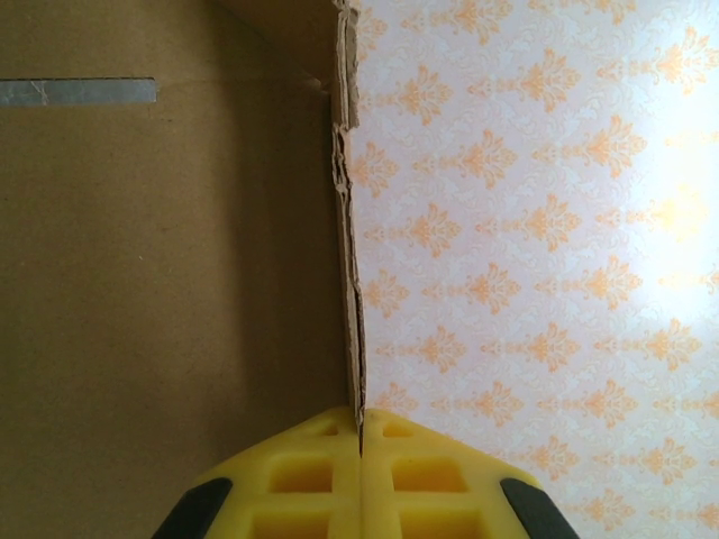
When the spot at pixel (692, 512) and the spot at pixel (551, 93) are compared by camera distance, the farther is the spot at pixel (692, 512).
The segment joining the spot at pixel (646, 113) and the spot at pixel (609, 373) has a length of 0.279 m.
From the viewpoint of this photo, the spot at pixel (646, 113) is 0.429 m away.
Seen from the camera, the spot at pixel (528, 276) lies at a depth of 0.484 m.
The z-distance from the camera to the spot at pixel (652, 177) is 0.441 m.
The z-distance from the camera to the spot at pixel (609, 373) is 0.493 m.
Looking through the camera, the spot at pixel (452, 66) is about 0.448 m away.
The spot at pixel (692, 512) and the spot at pixel (452, 66) sit about 0.581 m from each other.
